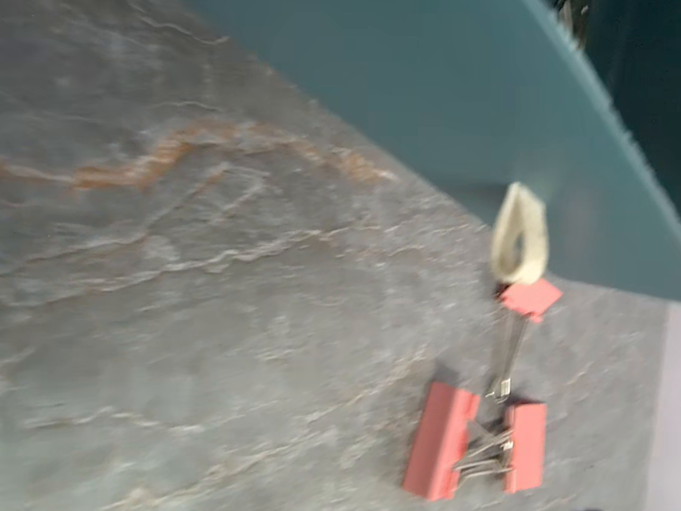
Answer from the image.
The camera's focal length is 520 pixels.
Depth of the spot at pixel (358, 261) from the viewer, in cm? 23.4 cm
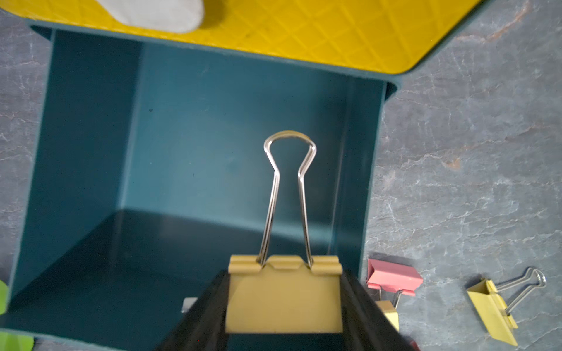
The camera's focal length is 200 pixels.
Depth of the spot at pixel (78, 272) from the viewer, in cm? 14.3 cm
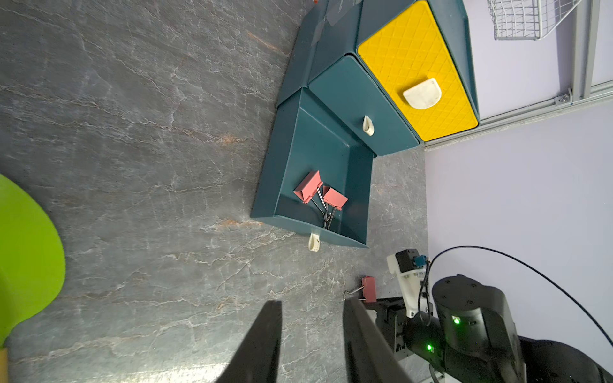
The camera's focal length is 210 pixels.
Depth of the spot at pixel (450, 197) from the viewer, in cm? 74.3 cm
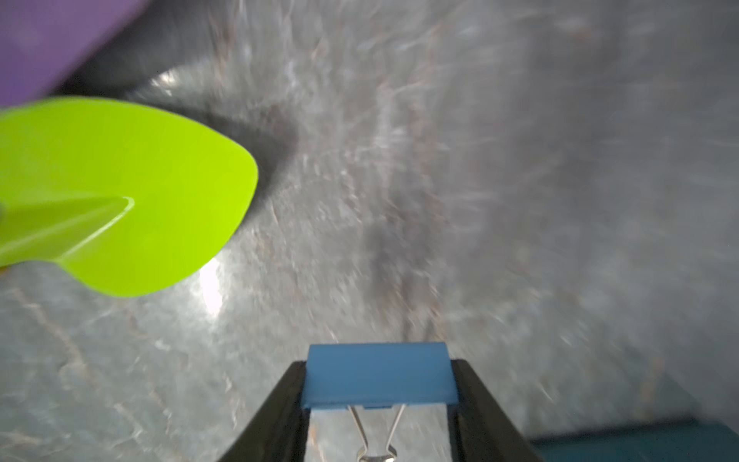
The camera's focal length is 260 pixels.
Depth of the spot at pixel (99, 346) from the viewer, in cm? 13.2 cm
